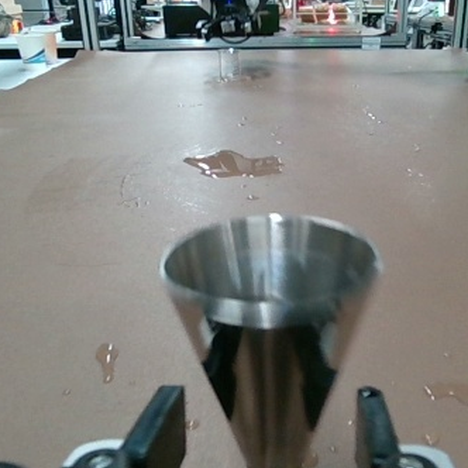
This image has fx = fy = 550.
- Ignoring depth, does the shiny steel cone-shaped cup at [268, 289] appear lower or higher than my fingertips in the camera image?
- higher
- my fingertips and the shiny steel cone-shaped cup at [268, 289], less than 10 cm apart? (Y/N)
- Y
